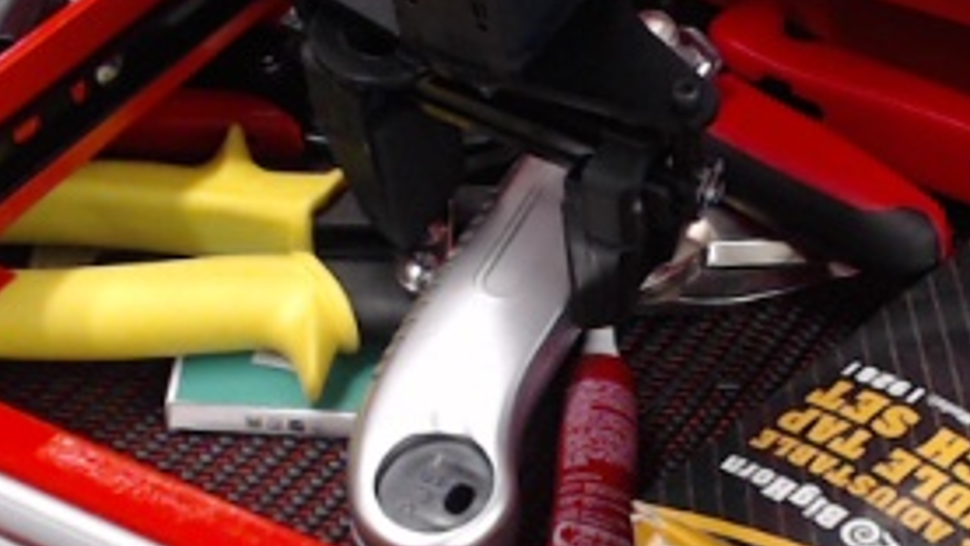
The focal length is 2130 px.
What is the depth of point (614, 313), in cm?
44.5
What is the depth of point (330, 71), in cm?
43.0
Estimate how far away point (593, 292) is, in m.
0.442
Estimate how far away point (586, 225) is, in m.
0.423
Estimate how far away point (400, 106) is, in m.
0.455
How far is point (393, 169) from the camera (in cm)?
45.9
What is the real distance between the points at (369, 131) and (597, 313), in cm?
6.0
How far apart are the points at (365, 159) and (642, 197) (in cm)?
6.9
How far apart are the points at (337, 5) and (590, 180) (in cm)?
6.8
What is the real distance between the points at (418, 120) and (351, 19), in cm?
3.5
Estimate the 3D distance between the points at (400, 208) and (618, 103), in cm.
8.7
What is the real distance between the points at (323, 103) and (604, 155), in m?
0.068
